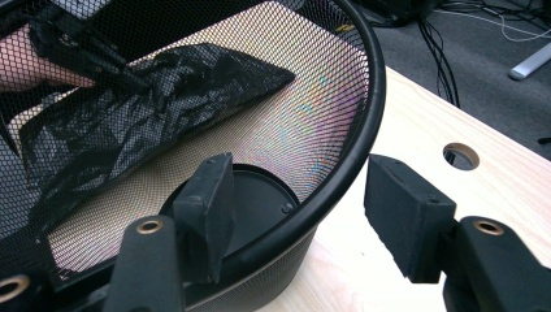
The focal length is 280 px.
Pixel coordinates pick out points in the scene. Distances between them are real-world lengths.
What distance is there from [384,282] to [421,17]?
6.005 feet

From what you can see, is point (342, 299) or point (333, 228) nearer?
point (342, 299)

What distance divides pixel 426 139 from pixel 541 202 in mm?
159

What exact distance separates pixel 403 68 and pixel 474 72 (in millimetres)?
357

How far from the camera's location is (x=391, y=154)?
0.42 metres

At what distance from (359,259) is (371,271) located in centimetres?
1.8

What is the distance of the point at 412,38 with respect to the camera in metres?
1.62

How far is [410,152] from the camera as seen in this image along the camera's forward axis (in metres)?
0.42

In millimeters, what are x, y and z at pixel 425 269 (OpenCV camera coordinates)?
(40, 30, 75)

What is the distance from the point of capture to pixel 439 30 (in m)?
1.65

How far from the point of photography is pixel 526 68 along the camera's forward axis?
1.39m

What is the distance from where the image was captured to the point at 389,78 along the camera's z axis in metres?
0.52

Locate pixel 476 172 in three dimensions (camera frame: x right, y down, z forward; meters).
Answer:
(0.286, 0.024, 0.399)

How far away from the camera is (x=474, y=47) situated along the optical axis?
155.2 cm

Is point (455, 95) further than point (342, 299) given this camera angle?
Yes

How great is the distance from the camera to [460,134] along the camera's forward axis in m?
0.44

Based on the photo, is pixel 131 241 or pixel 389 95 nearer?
pixel 131 241
